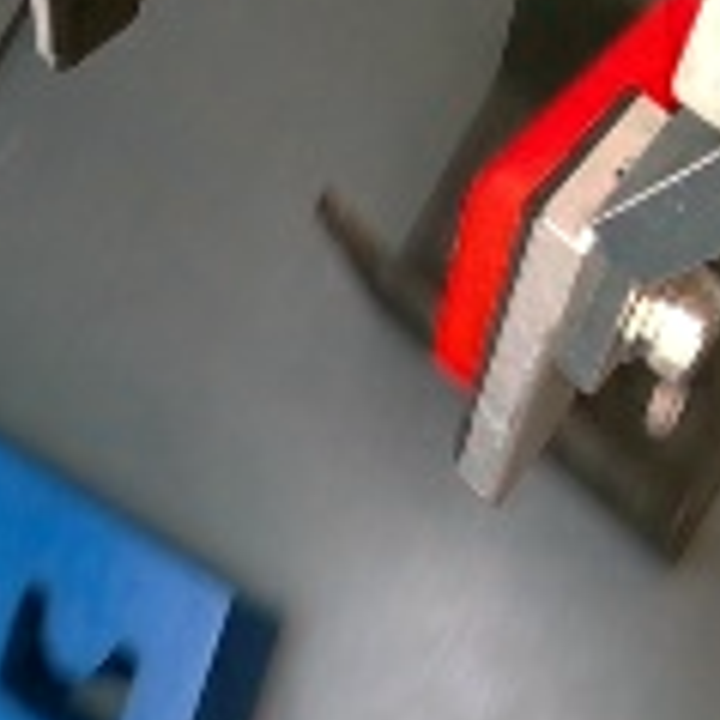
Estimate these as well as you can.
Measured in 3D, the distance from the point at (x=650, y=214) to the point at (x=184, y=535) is 0.279 metres.
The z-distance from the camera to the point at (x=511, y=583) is 0.323 metres.
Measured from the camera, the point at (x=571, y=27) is 0.330 metres away.
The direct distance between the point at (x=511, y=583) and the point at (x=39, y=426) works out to 0.196 metres.
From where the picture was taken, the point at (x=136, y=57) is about 0.408 metres away.
